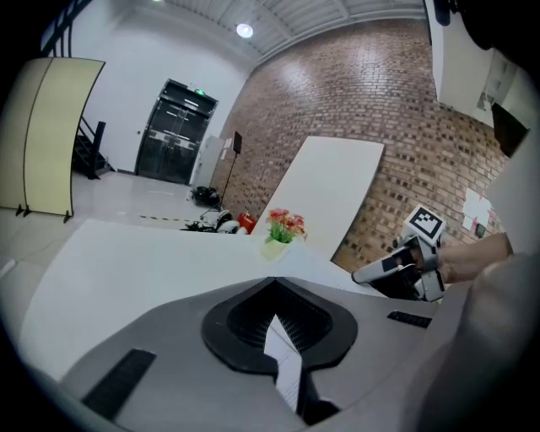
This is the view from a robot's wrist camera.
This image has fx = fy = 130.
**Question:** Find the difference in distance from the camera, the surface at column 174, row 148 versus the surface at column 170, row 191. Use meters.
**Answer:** 0.47 meters

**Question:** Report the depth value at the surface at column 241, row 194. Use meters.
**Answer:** 2.38 meters

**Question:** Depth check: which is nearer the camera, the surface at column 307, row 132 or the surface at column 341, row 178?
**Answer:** The surface at column 341, row 178

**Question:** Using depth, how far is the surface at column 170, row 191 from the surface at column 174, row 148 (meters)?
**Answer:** 1.78 meters

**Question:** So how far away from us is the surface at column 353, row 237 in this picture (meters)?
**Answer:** 1.04 meters

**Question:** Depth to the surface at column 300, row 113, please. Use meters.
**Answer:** 1.60 meters

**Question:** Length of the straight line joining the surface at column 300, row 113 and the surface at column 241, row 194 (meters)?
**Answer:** 1.71 meters

